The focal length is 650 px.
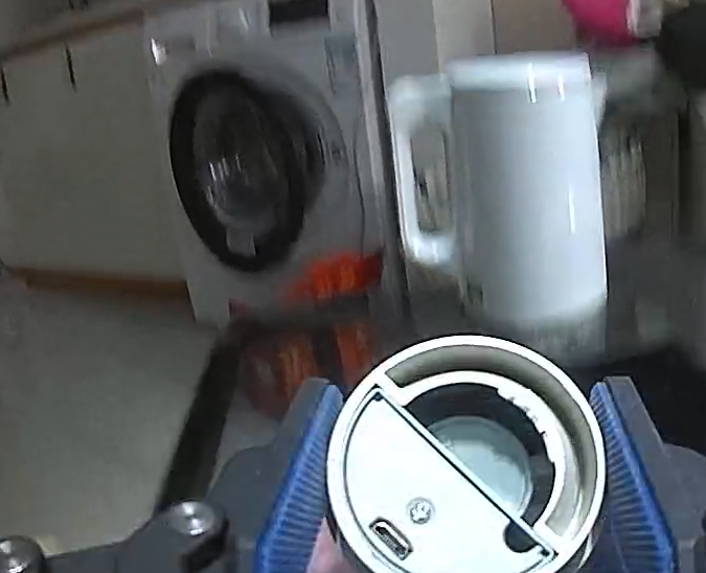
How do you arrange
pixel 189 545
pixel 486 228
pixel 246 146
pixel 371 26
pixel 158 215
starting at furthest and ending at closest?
pixel 158 215, pixel 246 146, pixel 371 26, pixel 486 228, pixel 189 545

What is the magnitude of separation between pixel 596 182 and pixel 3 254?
94.18 inches

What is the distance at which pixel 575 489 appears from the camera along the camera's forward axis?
10.8cm

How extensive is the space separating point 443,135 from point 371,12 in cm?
84.1

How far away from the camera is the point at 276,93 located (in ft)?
4.500

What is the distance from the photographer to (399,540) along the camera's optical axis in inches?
4.18

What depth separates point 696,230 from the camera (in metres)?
1.098

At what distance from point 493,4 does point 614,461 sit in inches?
70.17

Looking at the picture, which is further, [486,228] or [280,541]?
[486,228]

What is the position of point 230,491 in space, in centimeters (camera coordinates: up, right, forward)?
(-3.2, -2.0, 9.6)

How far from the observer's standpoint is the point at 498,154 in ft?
1.724

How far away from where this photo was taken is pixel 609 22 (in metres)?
1.246

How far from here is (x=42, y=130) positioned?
6.366 ft

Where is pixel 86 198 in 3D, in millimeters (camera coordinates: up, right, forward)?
(265, -878, 1957)

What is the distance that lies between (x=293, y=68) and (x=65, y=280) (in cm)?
132.4

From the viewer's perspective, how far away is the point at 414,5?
122.3 centimetres

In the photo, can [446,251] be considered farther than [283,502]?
Yes

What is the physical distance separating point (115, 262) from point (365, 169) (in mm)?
1040

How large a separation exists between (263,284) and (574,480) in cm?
146.8

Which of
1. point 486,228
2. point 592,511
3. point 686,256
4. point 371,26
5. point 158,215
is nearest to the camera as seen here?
point 592,511

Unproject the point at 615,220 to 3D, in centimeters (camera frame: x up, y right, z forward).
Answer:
(11.7, 47.4, 109.4)

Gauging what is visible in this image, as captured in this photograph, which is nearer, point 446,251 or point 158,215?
point 446,251

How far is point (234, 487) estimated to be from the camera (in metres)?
0.097
